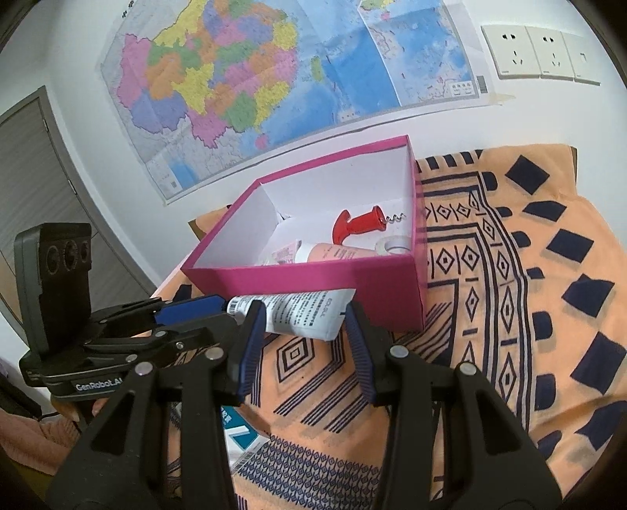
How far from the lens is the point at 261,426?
0.184 m

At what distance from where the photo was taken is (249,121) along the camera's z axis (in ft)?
1.395

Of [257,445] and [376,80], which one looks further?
[376,80]

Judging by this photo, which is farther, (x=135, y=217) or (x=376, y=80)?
(x=135, y=217)

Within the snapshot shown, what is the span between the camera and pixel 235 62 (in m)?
0.342

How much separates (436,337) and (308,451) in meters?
0.153

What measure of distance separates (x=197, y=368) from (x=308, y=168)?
37.2 cm

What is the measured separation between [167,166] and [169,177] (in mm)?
38

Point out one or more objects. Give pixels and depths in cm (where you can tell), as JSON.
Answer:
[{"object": "white tube", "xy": [310, 312]}, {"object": "box", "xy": [314, 283], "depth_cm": 19.8}, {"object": "map", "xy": [274, 79], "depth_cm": 34.7}]

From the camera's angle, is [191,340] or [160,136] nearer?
[191,340]

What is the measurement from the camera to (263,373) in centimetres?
23.9

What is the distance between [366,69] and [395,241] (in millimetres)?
262

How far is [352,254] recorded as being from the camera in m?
0.287

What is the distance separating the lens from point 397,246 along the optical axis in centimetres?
27.2

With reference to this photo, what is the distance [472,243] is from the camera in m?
0.246

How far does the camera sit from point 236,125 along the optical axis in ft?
1.444

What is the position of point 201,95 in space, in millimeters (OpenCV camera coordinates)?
(-224, -328, 417)

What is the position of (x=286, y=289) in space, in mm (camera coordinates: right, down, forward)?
(-16, 40, 222)
